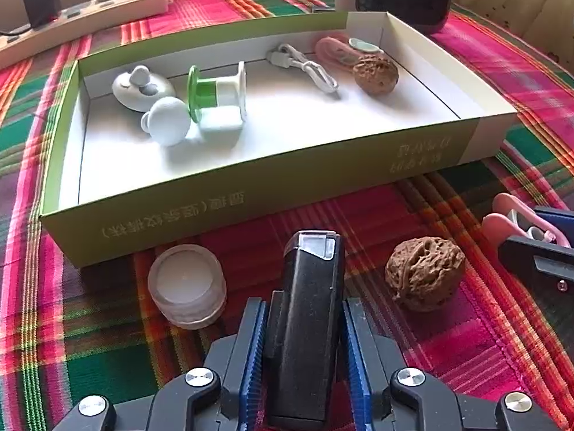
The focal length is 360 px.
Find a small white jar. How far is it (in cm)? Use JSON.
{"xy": [187, 285], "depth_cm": 11.4}
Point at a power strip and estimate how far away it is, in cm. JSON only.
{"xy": [83, 16], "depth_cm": 29.0}
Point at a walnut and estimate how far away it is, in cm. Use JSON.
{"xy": [425, 274], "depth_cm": 11.6}
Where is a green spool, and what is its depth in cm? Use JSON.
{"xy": [216, 94], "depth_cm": 17.9}
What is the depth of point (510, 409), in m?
0.061
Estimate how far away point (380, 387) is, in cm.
7.5
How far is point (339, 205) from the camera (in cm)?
16.3
